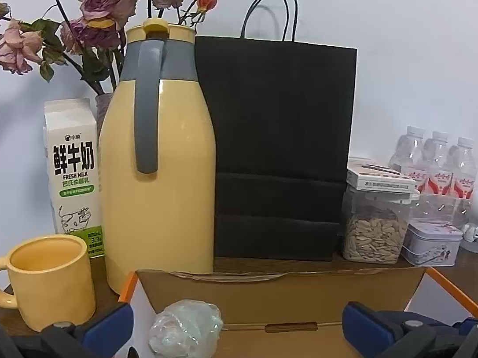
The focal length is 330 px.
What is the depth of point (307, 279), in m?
0.322
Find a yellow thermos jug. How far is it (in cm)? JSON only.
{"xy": [161, 176], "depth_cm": 31.8}
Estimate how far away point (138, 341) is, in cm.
25.0
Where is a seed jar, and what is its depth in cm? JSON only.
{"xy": [372, 228], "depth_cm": 47.7}
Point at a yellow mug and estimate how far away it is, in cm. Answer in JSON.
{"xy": [50, 281], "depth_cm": 27.7}
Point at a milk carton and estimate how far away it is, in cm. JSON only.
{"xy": [72, 176], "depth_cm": 40.5}
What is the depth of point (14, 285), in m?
0.277
